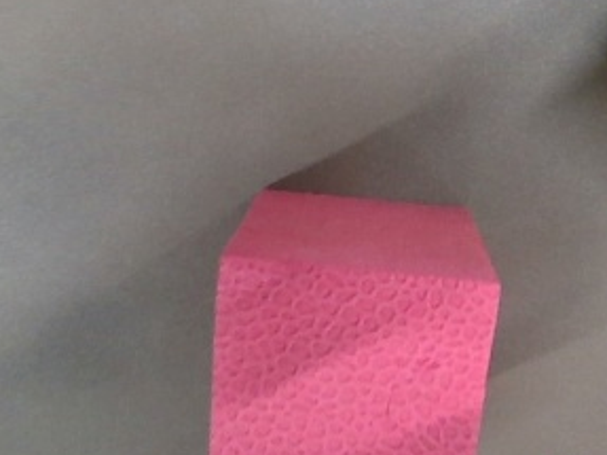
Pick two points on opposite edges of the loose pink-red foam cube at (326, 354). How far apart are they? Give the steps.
Real size: about 5.9 cm
Endpoints: (215, 344), (488, 370)
Size in pixels = sqrt((488 - 215)^2 + (370 - 344)^2) = 274 px
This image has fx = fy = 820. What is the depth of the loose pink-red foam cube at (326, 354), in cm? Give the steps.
Depth = focal length * real size / size in pixels = 820 * 5.9 / 274 = 17.7 cm
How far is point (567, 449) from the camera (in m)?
0.248
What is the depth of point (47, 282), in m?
0.241
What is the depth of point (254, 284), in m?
0.172
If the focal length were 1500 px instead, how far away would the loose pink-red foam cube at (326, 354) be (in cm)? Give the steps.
Depth = focal length * real size / size in pixels = 1500 * 5.9 / 274 = 32.3 cm
